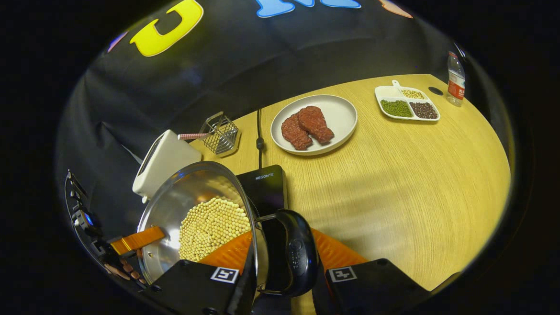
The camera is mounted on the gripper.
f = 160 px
From where the camera stands, is pixel (203,129) or pixel (240,177) closer?
Answer: Pixel (240,177)
Find the depth of pixel (391,122). Measure in centimeters.
Answer: ~27.4cm
So how far is pixel (240,177) from pixel (391,122) (centimeters)?
Answer: ~35.3cm
Could you check which is nearer to the camera, pixel (310,77) or pixel (219,183)?
Answer: Pixel (219,183)
Compare pixel (296,163) with pixel (364,232): which one is closer to the camera?
Answer: Pixel (364,232)
